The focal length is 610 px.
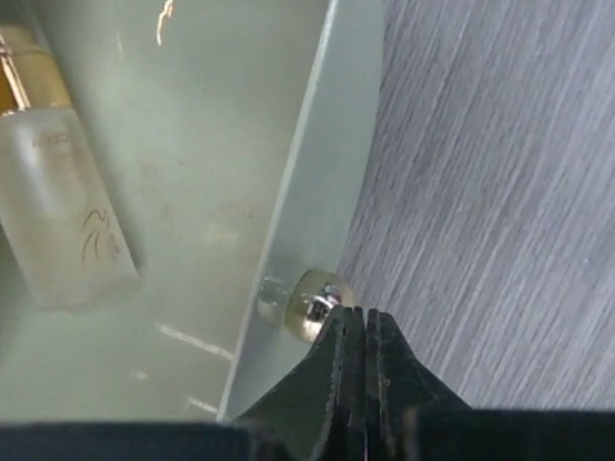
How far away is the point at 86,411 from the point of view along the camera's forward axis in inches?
10.37

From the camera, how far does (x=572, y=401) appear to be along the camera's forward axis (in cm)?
22.3

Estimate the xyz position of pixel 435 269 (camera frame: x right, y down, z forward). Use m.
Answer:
(0.051, 0.016, 0.235)

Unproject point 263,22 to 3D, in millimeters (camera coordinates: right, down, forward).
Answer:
(-16, -80, 236)

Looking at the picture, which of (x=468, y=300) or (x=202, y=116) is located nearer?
(x=468, y=300)

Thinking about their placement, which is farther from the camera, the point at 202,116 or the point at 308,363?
the point at 202,116

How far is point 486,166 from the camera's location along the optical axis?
0.22 m

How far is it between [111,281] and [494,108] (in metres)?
0.17

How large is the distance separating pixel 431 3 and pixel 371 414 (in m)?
0.18

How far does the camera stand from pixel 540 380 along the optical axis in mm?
226

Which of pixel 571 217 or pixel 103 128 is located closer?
pixel 571 217

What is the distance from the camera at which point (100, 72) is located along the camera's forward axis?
0.26 m

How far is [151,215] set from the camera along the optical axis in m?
0.27

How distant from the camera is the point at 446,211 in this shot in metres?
0.23

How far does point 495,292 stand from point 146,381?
15.6 centimetres

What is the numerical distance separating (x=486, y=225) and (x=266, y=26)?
0.372ft

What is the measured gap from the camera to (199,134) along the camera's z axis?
259 mm

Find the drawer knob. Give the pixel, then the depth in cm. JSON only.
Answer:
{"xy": [302, 300], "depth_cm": 17.6}
